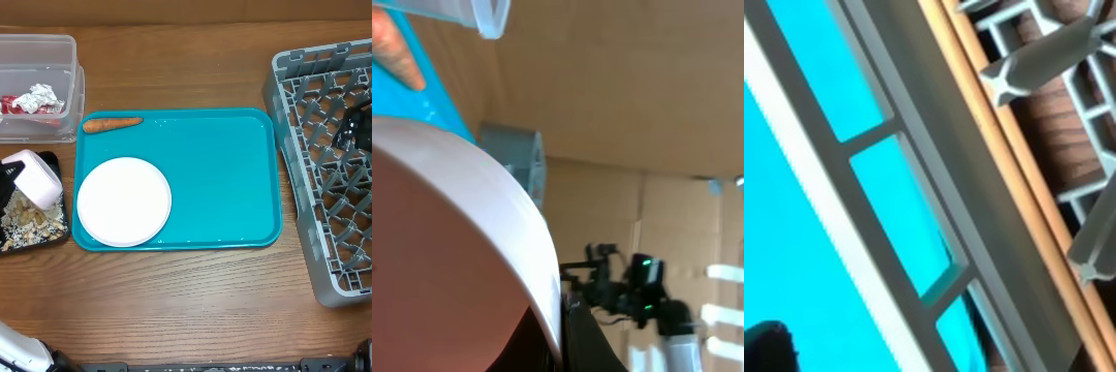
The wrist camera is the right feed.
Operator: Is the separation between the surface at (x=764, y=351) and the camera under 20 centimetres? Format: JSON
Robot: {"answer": true}
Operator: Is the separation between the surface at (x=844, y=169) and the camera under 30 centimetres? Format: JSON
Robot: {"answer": true}
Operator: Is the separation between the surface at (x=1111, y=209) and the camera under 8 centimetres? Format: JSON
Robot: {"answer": false}
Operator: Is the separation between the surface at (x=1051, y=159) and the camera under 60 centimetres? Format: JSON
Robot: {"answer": true}
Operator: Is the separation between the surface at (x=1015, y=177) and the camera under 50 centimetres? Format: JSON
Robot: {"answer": true}
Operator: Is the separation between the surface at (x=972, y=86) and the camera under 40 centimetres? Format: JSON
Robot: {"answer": true}
